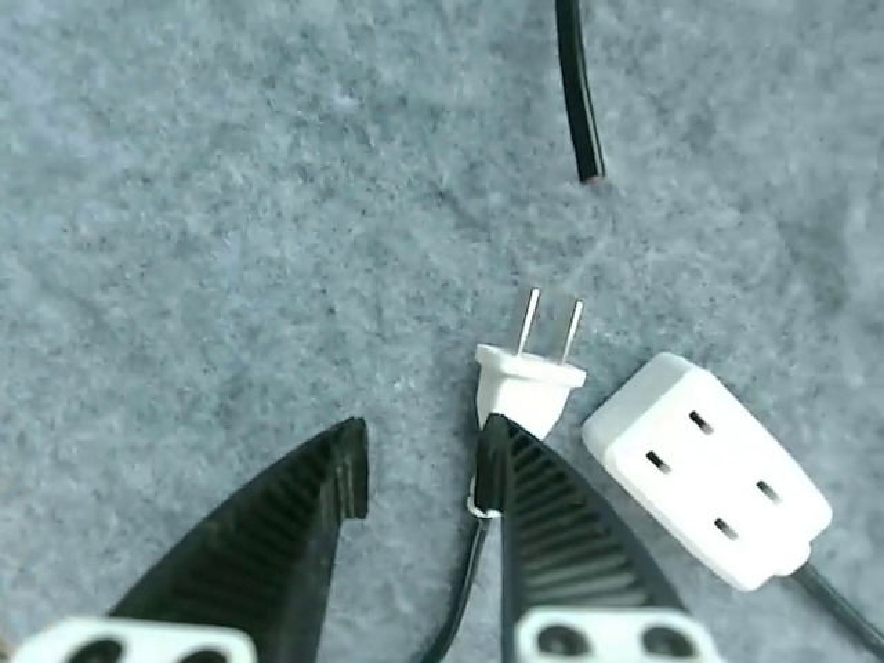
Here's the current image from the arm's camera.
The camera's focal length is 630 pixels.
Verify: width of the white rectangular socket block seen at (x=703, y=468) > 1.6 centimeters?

Yes.

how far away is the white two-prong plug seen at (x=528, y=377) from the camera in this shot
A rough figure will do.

15 centimeters.

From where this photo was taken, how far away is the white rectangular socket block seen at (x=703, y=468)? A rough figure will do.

14 centimeters.

